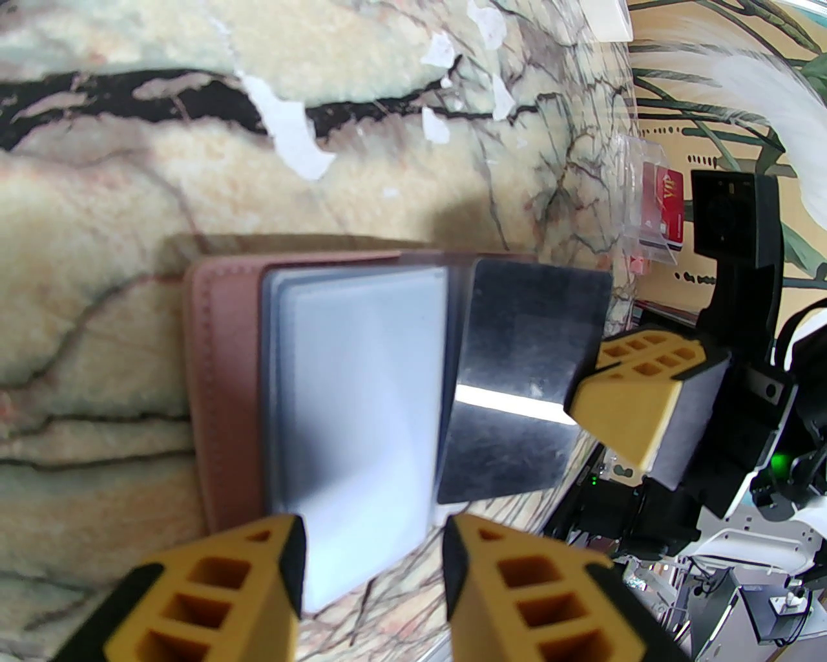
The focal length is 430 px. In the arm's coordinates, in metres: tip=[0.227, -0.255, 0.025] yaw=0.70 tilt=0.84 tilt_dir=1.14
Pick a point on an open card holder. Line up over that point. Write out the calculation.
Open card holder: pixel (219, 387)
Going straight down, the gripper lands at: (317, 498)
Offset right in the image ≈ -0.023 m
Offset up in the image ≈ 0.034 m
Image right, in the arm's axes = (cos(yaw), sin(yaw)) = (cos(0.70), sin(0.70)) = (0.765, 0.644)
Image up, in the arm's axes = (-sin(yaw), cos(yaw)) = (-0.644, 0.765)
Move = offset right * image right + offset up * image up = -0.023 * (0.765, 0.644) + 0.034 * (-0.644, 0.765) = (-0.039, 0.011) m
Target = tip + move = (0.227, -0.255) + (-0.039, 0.011) = (0.188, -0.244) m
Length of the move = sqrt((-0.039)^2 + 0.011^2) = 0.041 m
Lined up before moving (within 0.02 m)? 0.041 >= 0.02, so no
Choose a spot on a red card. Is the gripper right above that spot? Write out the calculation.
Red card: pixel (668, 194)
Going straight down, the gripper lands at: (317, 498)
Offset right in the image ≈ 0.425 m
Offset up in the image ≈ 0.139 m
Image right, in the arm's axes = (cos(yaw), sin(yaw)) = (cos(0.70), sin(0.70)) = (0.765, 0.644)
Image up, in the arm's axes = (-sin(yaw), cos(yaw)) = (-0.644, 0.765)
Move = offset right * image right + offset up * image up = 0.425 * (0.765, 0.644) + 0.139 * (-0.644, 0.765) = (0.236, 0.380) m
Target = tip + move = (0.227, -0.255) + (0.236, 0.380) = (0.463, 0.125) m
Length of the move = sqrt(0.236^2 + 0.380^2) = 0.447 m
Lined up (within 0.02 m)? 0.447 >= 0.02, so no
